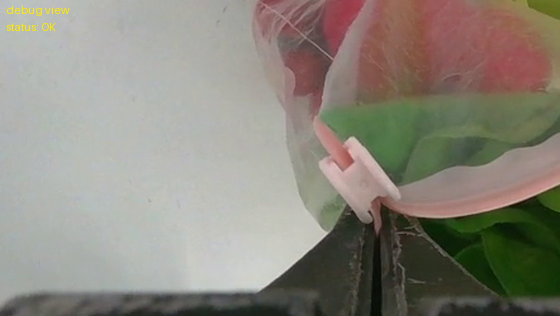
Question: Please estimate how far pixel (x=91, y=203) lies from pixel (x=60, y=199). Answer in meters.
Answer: 0.020

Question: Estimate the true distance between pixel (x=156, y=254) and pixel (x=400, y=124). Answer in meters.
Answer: 0.313

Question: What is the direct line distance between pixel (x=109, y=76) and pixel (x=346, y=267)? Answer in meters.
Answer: 0.347

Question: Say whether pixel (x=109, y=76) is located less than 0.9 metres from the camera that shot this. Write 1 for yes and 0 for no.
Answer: 1

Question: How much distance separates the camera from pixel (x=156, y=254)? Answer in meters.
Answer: 0.413

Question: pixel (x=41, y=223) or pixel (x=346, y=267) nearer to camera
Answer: pixel (x=346, y=267)

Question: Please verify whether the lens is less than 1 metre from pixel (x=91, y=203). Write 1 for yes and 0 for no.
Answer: 1

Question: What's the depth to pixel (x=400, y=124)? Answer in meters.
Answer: 0.132

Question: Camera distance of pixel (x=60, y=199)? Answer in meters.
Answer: 0.409

